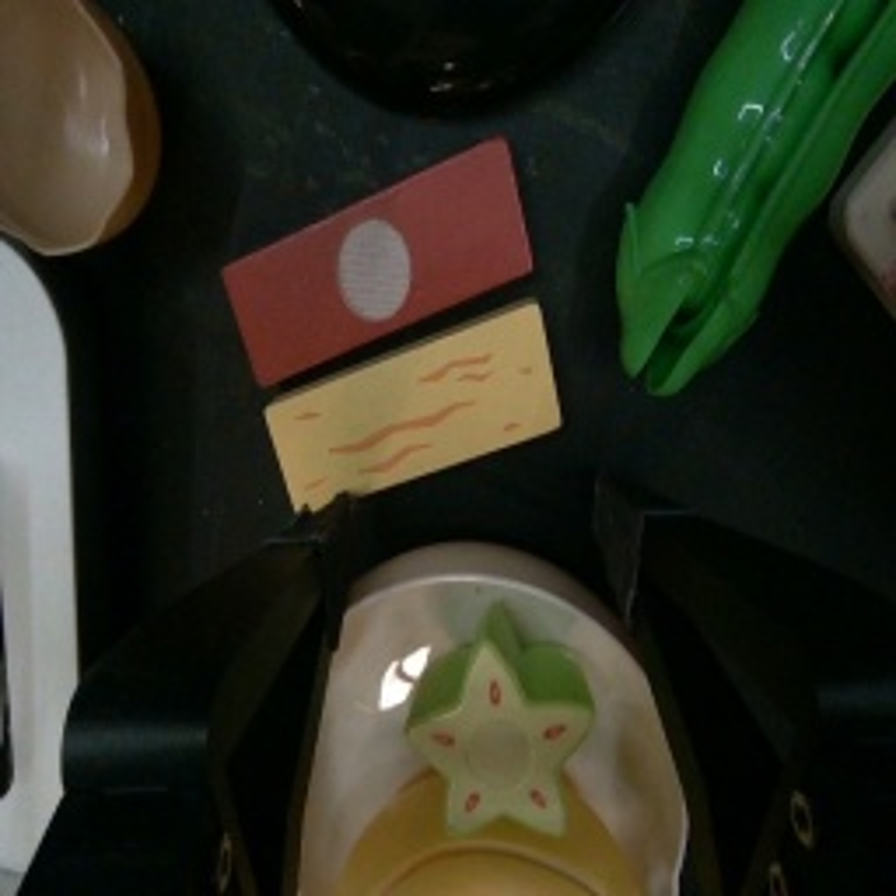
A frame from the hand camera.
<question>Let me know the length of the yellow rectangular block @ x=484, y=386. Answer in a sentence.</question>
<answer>It's about 0.076 m long.</answer>
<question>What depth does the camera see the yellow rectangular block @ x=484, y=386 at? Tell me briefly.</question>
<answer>About 0.143 m.</answer>
